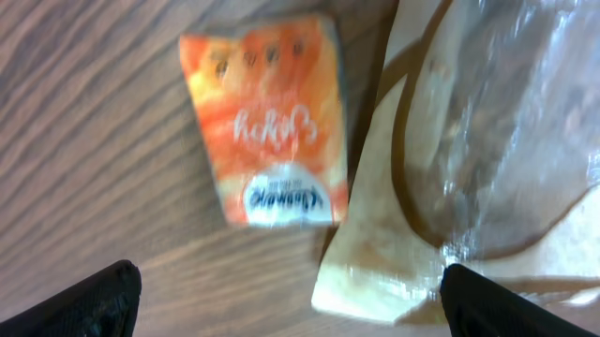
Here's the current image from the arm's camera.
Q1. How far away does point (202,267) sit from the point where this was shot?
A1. 17.8 cm

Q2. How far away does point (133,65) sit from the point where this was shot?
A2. 12.4 cm

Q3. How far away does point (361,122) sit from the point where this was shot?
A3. 12.8 cm

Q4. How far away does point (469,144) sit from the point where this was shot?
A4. 12.5 cm

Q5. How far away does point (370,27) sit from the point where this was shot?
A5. 11.0 cm

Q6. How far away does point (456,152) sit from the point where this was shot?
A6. 12.6 cm

